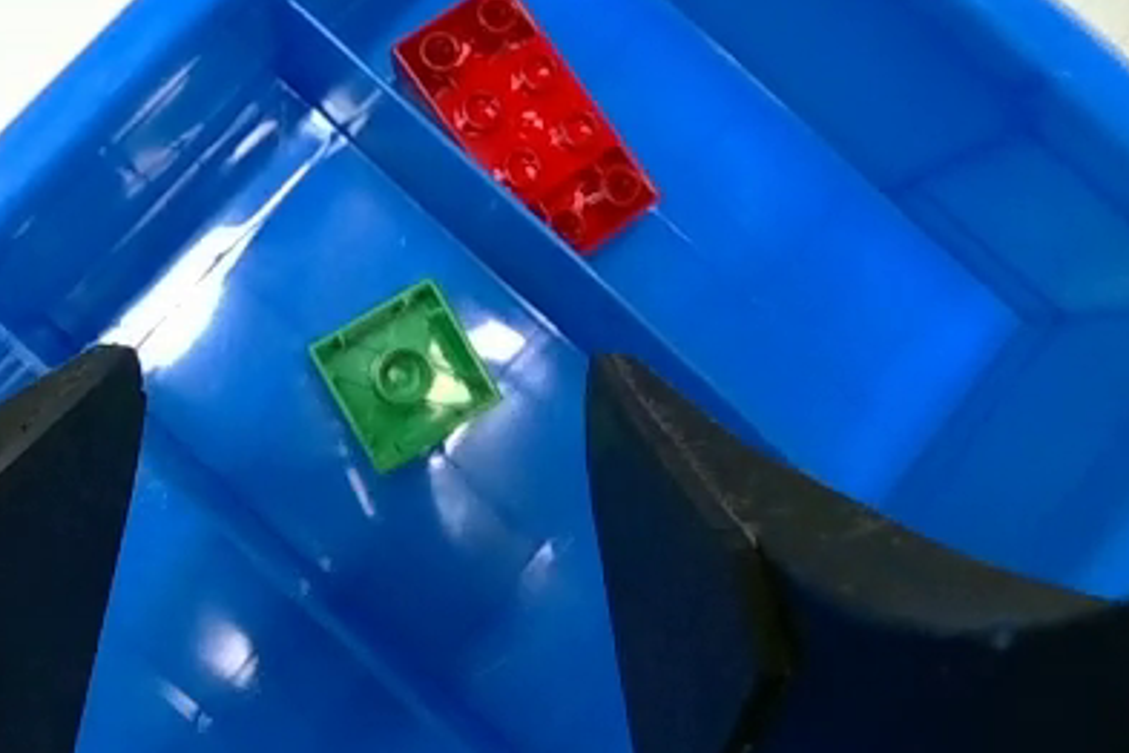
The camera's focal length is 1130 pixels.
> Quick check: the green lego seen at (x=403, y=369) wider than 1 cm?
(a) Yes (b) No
(a) Yes
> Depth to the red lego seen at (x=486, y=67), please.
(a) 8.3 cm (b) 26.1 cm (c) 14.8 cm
(b) 26.1 cm
